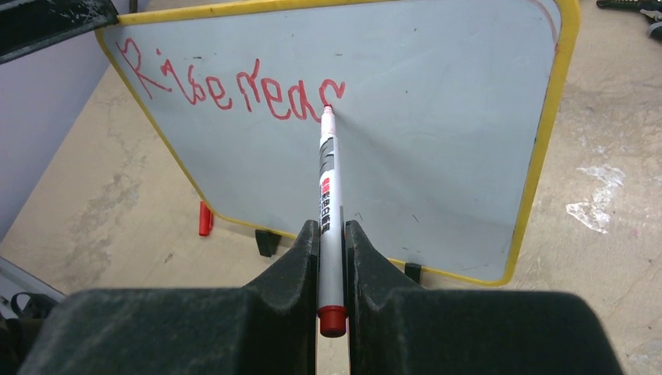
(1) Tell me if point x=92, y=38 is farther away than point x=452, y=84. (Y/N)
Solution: Y
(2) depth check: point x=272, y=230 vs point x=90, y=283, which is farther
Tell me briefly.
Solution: Point x=90, y=283, by depth.
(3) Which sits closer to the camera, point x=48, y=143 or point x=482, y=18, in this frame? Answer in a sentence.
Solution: Point x=482, y=18 is closest.
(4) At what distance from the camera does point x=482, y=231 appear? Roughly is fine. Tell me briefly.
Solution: Somewhere near 223mm.
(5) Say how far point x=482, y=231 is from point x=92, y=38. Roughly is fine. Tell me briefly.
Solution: Best guess: 718mm.
